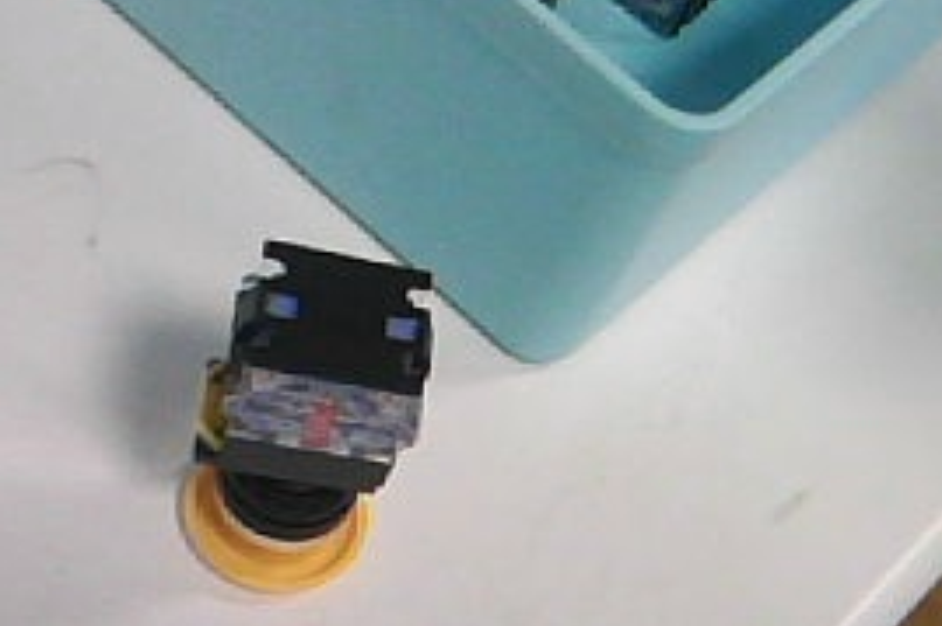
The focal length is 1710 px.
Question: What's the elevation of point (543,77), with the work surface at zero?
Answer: 8.8 cm

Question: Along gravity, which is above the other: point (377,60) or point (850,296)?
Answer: Point (377,60)

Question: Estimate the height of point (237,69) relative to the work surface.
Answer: 1.8 cm

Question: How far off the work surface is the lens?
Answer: 32.9 cm

